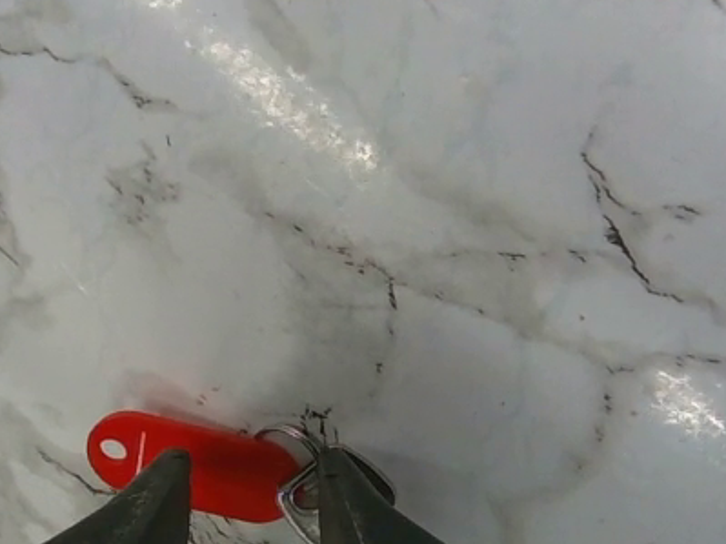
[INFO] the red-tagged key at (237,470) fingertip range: 8 mm
